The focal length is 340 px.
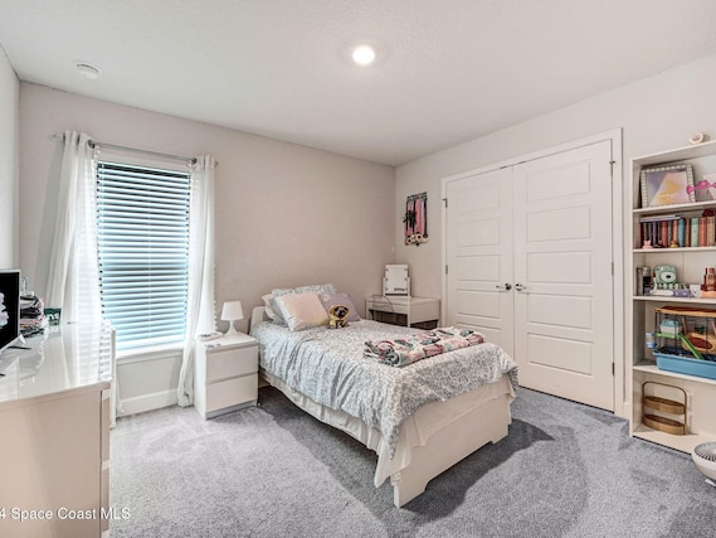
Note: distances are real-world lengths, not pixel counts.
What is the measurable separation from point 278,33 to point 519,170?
97.3 inches

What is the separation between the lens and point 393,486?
188cm

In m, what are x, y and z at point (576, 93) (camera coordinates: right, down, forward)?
(1.79, -1.43, 2.77)

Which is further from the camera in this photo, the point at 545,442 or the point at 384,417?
the point at 545,442

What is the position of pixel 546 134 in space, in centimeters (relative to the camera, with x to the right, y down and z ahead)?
(175, -124, 313)

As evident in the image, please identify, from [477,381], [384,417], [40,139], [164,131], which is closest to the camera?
[384,417]

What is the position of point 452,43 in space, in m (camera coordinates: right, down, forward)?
(0.59, -1.40, 2.12)

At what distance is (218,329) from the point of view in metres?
3.36

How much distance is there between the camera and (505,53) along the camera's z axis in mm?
2212

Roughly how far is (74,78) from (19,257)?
1370 mm

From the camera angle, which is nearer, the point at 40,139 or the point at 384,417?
the point at 384,417

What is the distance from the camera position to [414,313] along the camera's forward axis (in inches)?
154

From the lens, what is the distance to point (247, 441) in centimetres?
242

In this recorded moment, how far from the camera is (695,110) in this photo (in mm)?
2365

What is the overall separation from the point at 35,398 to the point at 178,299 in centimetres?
225

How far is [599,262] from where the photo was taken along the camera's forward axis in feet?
9.29

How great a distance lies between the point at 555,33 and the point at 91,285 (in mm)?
3685

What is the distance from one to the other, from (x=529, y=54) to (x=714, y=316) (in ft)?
6.74

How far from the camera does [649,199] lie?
2446 mm

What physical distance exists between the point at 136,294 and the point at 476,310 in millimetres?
3339

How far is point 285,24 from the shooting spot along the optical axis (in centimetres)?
196

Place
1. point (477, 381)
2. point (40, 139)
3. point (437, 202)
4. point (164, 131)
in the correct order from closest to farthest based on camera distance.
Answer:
1. point (477, 381)
2. point (40, 139)
3. point (164, 131)
4. point (437, 202)
